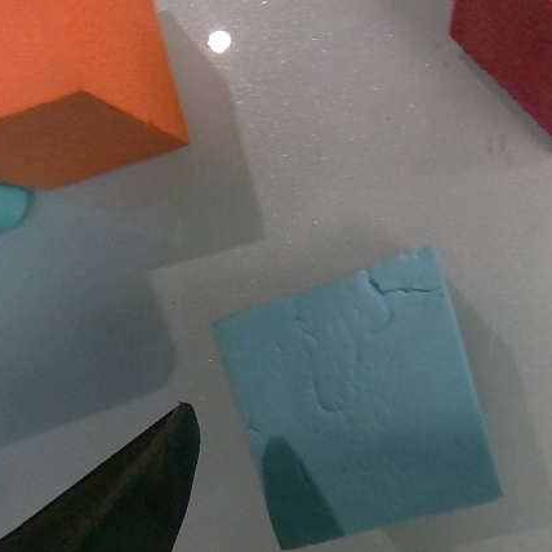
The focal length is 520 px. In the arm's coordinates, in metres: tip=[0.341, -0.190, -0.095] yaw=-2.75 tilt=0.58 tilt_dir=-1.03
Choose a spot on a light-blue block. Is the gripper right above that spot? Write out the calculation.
Light-blue block: at (355, 386)
Going straight down, the gripper lands at: (396, 411)
Gap right in the image ≈ -0.009 m
Gap up in the image ≈ 0.006 m
Image right, in the arm's axes = (cos(yaw), sin(yaw)) = (cos(-2.75), sin(-2.75)) = (-0.924, -0.382)
Image up, in the arm's axes = (-sin(yaw), cos(yaw)) = (0.382, -0.924)
Move = gap right · image right + gap up · image up = -0.009 · (-0.924, -0.382) + 0.006 · (0.382, -0.924) = (0.011, -0.002) m
Goal = tip + move = (0.341, -0.190) + (0.011, -0.002) = (0.352, -0.192) m
Distance to move = √(0.011² + (-0.002)²) = 0.011 m
Lined up (within 0.02 m)? 0.011 < 0.02, so yes
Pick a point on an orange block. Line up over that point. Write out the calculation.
Orange block: at (44, 65)
Going straight down, the gripper lands at: (396, 411)
Gap right in the image ≈ -0.091 m
Gap up in the image ≈ 0.085 m
Image right, in the arm's axes = (cos(yaw), sin(yaw)) = (cos(-2.75), sin(-2.75)) = (-0.924, -0.382)
Image up, in the arm's axes = (-sin(yaw), cos(yaw)) = (0.382, -0.924)
Move = gap right · image right + gap up · image up = -0.091 · (-0.924, -0.382) + 0.085 · (0.382, -0.924) = (0.117, -0.044) m
Goal = tip + move = (0.341, -0.190) + (0.117, -0.044) = (0.458, -0.234) m
Distance to move = √(0.117² + (-0.044)²) = 0.125 m
Lined up to begin with (within 0.02 m)? 0.125 ≥ 0.02, so no
